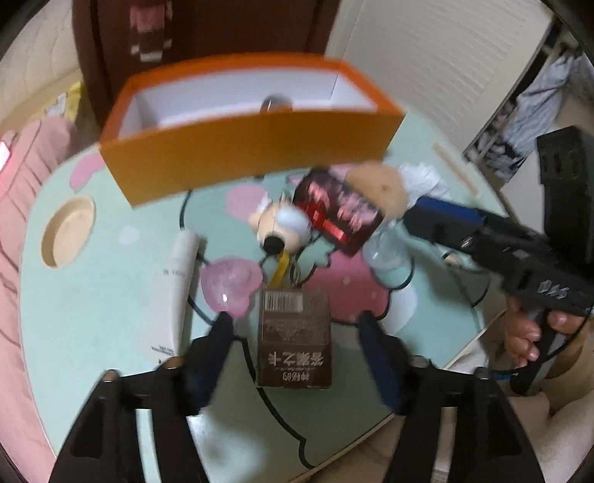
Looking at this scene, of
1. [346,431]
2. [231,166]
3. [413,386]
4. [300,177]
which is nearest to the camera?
[413,386]

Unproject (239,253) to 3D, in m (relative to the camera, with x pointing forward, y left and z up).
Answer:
(0.157, 0.039, -0.008)

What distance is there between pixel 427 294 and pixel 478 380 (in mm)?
114

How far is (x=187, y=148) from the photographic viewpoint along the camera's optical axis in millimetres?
134

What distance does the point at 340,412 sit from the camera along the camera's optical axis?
0.116 meters

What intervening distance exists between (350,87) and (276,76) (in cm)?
8.7

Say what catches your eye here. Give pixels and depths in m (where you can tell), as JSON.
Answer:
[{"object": "white tube", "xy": [173, 289], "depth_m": 0.122}, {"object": "pink clear heart", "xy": [229, 281]}, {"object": "brown card box", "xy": [294, 339], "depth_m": 0.116}, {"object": "pink bed", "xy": [12, 262]}, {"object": "orange box", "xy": [253, 147], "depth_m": 0.156}, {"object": "small plush keychain", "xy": [280, 228], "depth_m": 0.137}]

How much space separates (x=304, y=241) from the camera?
14.8 cm

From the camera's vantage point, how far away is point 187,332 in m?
0.126

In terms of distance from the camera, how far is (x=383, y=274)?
16.8 cm

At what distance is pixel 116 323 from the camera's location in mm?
117

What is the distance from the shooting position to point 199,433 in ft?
0.315

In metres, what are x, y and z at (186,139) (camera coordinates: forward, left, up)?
(0.128, 0.069, 0.065)

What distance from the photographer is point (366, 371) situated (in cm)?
13.1

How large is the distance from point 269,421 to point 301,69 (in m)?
0.327

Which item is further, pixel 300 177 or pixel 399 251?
pixel 300 177

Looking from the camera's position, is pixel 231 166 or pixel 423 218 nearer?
pixel 423 218

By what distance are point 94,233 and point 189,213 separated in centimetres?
9.0
